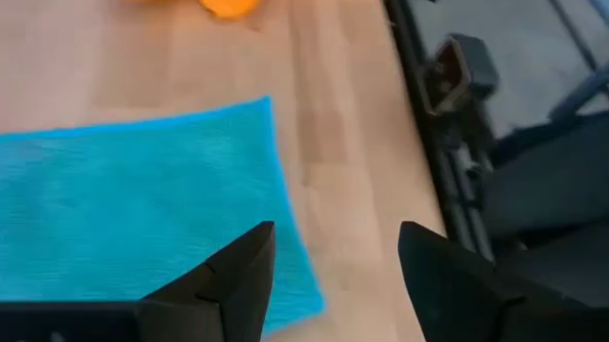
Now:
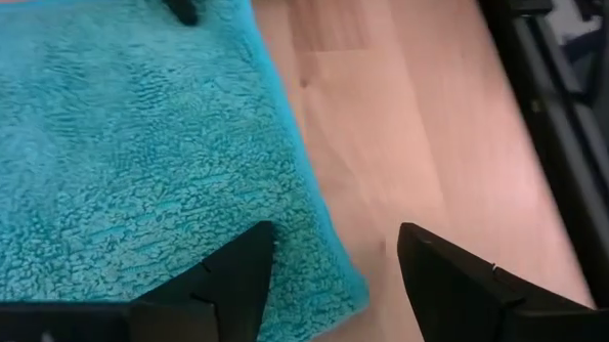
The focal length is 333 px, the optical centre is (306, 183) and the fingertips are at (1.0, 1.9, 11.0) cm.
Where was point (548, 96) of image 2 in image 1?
[453, 201]
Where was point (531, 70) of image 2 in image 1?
[444, 183]
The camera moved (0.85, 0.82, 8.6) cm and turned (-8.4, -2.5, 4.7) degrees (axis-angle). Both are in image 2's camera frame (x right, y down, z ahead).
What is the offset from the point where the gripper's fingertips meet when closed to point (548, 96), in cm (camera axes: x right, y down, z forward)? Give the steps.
Same point in image 1: (453, 201)
Lens distortion: small
With the camera's turn undone = (453, 201) rotated by (8.4, 2.5, -4.7) degrees = (471, 139)
Disparity in x = 471 - 548 = -77 px
Pixels from centre = 471 - 306 = 165 px
Depth = (focal length × move right - pixels from centre × move ahead) / disparity = (333 × 0.85 - 165 × 8.6) / (-77) = (283.05 - 1419) / (-77) = -1135.95 / (-77) = 14.8 cm
Right of the camera = (x - centre x) × depth / focal length = (548 - 306) × 14.8 / 333 = 10.8 cm
Down from the camera = (y - centre y) × depth / focal length = (96 - 183) × 14.8 / 333 = -3.9 cm
Offset = (right, down, depth) - fingertips = (10.8, -3.9, 14.8) - (1.0, 1.9, 11.0) = (9.8, -5.8, 3.8) cm
Between the fingers? no
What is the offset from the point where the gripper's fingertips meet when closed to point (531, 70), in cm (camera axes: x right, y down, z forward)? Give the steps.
Same point in image 1: (444, 183)
Lens distortion: small
With the camera's turn undone = (444, 183) rotated by (8.4, 2.5, -4.7) degrees = (461, 121)
Disparity in x = 461 - 531 = -70 px
Pixels from centre = 461 - 306 = 155 px
Depth = (focal length × move right - pixels from centre × move ahead) / disparity = (333 × 0.85 - 155 × 8.6) / (-70) = (283.05 - 1333) / (-70) = -1049.95 / (-70) = 15.0 cm
Right of the camera ≈ 10.3 cm
Down from the camera ≈ -5.2 cm
Offset = (right, down, depth) - fingertips = (10.3, -5.2, 15.0) - (1.0, 1.9, 11.0) = (9.3, -7.1, 4.0) cm
Between the fingers? no
